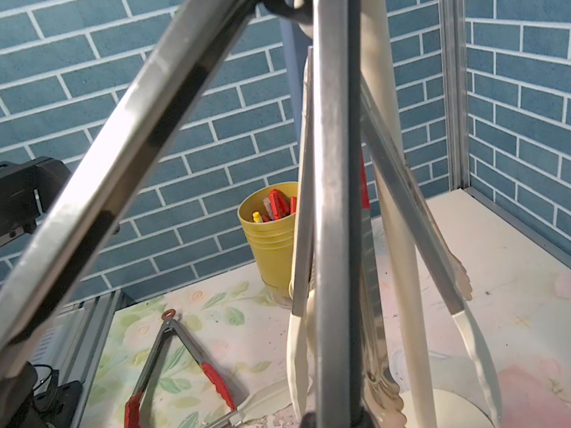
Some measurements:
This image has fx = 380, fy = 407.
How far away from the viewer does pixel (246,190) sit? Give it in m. Approximately 0.759 metres.
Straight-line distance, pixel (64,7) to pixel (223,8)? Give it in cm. It comes to 63.5 centimetres.
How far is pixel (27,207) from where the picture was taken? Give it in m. About 0.315 metres from the camera.
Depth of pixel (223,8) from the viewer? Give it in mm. Estimated at 86 millimetres.
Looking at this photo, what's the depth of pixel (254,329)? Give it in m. Approximately 0.605 metres.
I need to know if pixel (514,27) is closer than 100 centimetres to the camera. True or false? true
